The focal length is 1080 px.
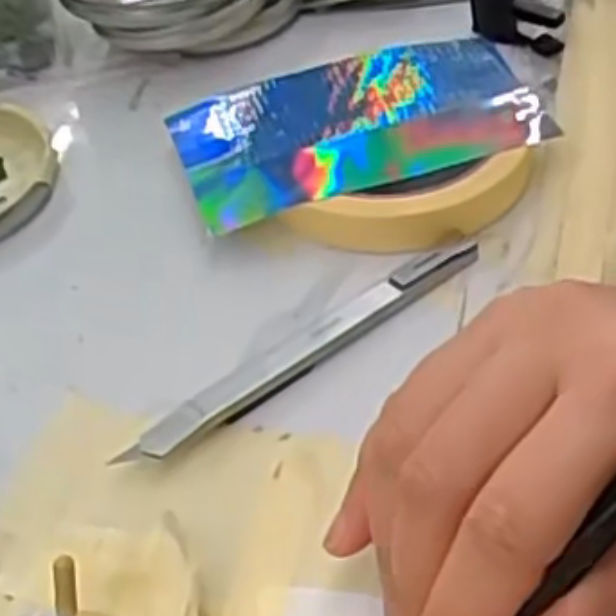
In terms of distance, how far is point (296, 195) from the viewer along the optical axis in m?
0.370

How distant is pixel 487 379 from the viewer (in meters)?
0.229

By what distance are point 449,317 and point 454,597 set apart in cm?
14.3

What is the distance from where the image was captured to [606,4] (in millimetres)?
457

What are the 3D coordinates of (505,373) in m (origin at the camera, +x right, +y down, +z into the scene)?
(0.042, 0.014, 0.226)

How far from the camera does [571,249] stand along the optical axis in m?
0.349

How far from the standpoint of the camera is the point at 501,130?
14.92 inches

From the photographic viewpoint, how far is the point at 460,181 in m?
0.361

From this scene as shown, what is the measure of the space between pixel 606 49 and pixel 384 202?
13.7 centimetres

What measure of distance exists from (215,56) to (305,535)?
246mm

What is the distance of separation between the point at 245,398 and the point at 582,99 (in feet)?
0.600

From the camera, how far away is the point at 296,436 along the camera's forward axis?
30.8cm

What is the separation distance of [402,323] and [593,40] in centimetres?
16.9

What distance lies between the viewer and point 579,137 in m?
0.387

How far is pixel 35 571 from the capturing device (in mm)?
244

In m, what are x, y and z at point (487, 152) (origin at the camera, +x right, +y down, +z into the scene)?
(0.061, -0.051, 0.373)

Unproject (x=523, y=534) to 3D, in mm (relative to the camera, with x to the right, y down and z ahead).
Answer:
(42, 44, 204)
